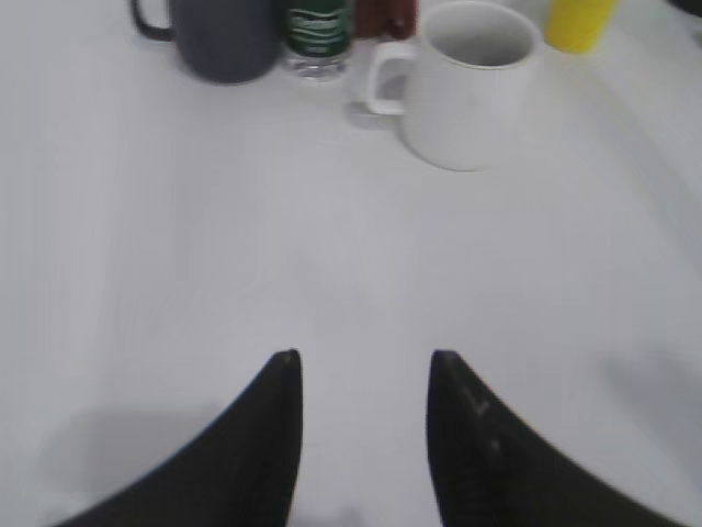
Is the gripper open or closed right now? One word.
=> Open
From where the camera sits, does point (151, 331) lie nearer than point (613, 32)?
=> Yep
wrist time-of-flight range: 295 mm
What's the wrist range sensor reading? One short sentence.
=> The wrist range sensor reads 295 mm.
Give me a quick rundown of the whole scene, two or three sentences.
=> A pale tabletop fills most of the view, with two dark gripper fingers coming in from the bottom edge. Along the top there's an upright white mug, a dark mug, a green item with a clear base, something reddish and something yellow, several of them cut off by the frame. The middle of the table is empty, with soft shadows toward the bottom.
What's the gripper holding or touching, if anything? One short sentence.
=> It isn't holding or touching anything.
